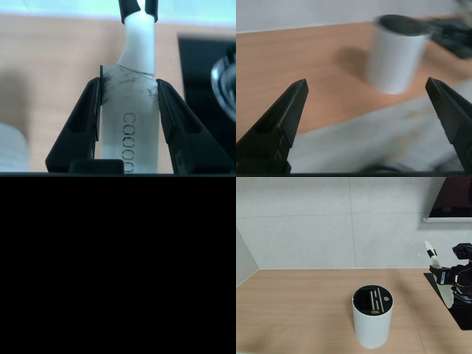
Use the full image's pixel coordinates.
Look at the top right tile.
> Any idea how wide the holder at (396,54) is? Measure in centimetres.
About 13.5 centimetres.
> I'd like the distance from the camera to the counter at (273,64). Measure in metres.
Somewhere near 0.561 metres.
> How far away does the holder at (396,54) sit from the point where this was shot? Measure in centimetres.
Around 41.4 centimetres.
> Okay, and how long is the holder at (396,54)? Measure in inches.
8.9 inches, roughly.
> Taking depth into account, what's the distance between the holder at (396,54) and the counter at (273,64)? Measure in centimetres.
Roughly 42.5 centimetres.
